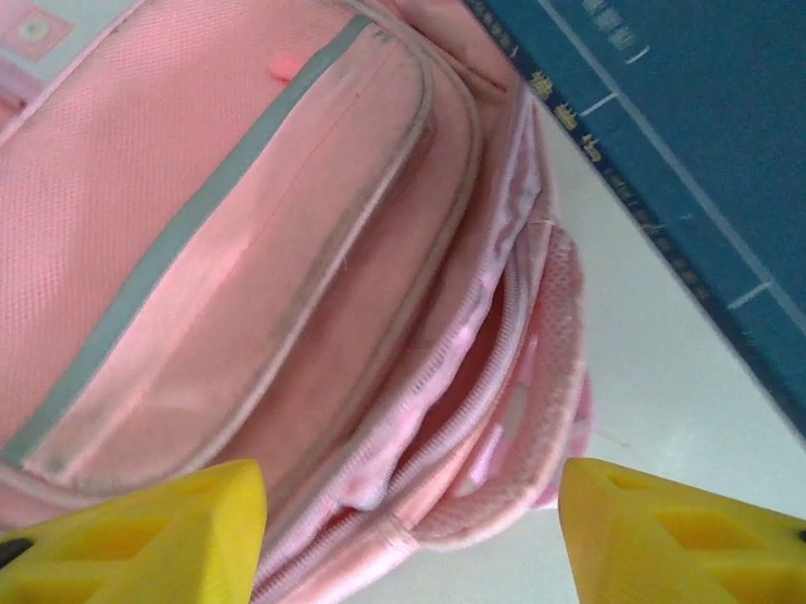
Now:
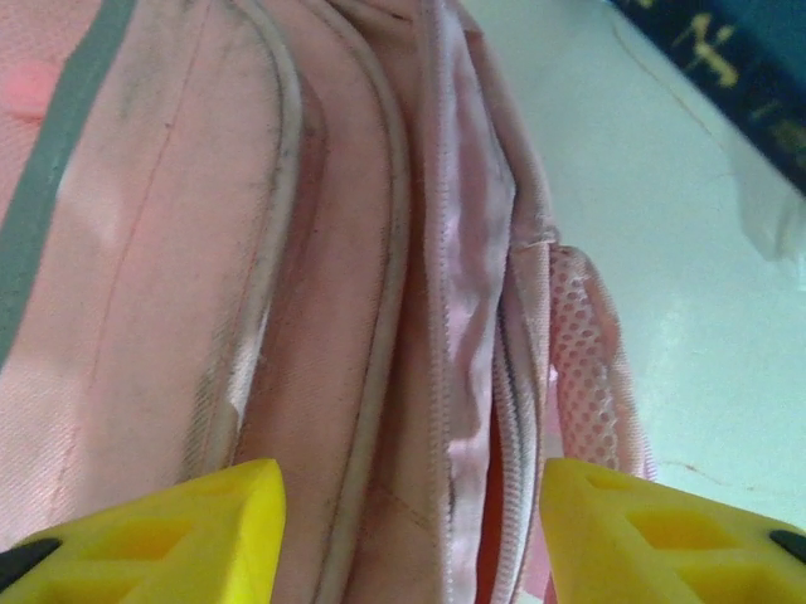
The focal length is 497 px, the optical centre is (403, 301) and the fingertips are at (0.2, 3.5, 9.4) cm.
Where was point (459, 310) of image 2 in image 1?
[502, 216]
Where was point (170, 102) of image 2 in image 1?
[361, 84]
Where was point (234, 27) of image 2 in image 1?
[407, 57]
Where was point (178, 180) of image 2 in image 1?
[356, 119]
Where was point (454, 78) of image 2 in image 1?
[524, 119]
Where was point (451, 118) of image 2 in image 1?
[519, 136]
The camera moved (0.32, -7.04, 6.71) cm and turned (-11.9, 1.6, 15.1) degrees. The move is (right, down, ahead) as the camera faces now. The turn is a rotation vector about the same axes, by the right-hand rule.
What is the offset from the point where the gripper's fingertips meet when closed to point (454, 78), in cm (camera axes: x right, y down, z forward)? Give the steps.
In image 1: (524, 119)
Lens distortion: small
With the camera's turn undone = (524, 119) rotated by (11.9, -1.6, -15.1) degrees = (451, -35)
Disparity in y = -35 - 78 = -113 px
Pixels from centre = -35 - 301 = -336 px
Depth = (focal length * move down - pixels from centre * move ahead) / disparity = (497 * (-7.04) - (-336) * 6.71) / (-113) = (-3498.88 - (-2254.56)) / (-113) = -1244.32 / (-113) = 11.0 cm
Right of the camera = (x - centre x) * depth / focal length = (454 - 403) * 11.0 / 497 = 1.1 cm
Down from the camera = (y - centre y) * depth / focal length = (78 - 301) * 11.0 / 497 = -4.9 cm
From the fingertips = (right, down, depth) - fingertips = (1.1, -4.9, 11.0) - (0.2, 3.5, 9.4) = (0.9, -8.4, 1.6) cm
Between the fingers? no
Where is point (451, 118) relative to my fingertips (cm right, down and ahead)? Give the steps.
In image 1: (519, 136)
Lens distortion: small
With the camera's turn undone = (519, 136) rotated by (11.9, -1.6, -15.1) degrees = (450, -13)
Disparity in y = -13 - 118 = -131 px
Pixels from centre = -13 - 301 = -314 px
Depth = (focal length * move down - pixels from centre * move ahead) / disparity = (497 * (-7.04) - (-314) * 6.71) / (-131) = (-3498.88 - (-2106.94)) / (-131) = -1391.94 / (-131) = 10.6 cm
Right of the camera = (x - centre x) * depth / focal length = (451 - 403) * 10.6 / 497 = 1.0 cm
Down from the camera = (y - centre y) * depth / focal length = (118 - 301) * 10.6 / 497 = -3.9 cm
From the fingertips = (right, down, depth) - fingertips = (1.0, -3.9, 10.6) - (0.2, 3.5, 9.4) = (0.8, -7.4, 1.2) cm
Between the fingers? no
